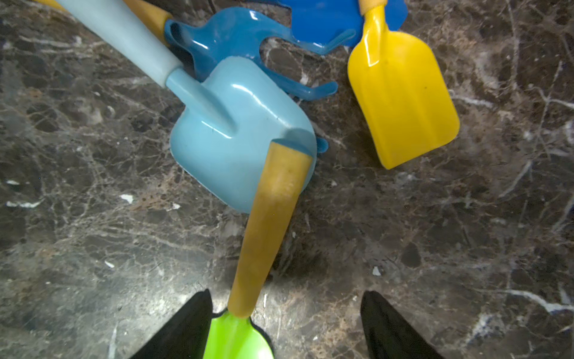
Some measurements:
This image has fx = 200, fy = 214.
From the wrist cam's point of view, where is the pale-handled light blue scoop located at (236,130) relative to the gripper's aim, horizontally and vertically (cm)?
3.3 centimetres to the left and 5.8 centimetres up
whats the distance gripper tips -> the yellow-handled blue rake located at (236,40)
Use cm.
14.8 centimetres
Is the gripper going to be short of the pale-handled light blue scoop located at (236,130) even after moving 9.5 centimetres in the direction it points?
no
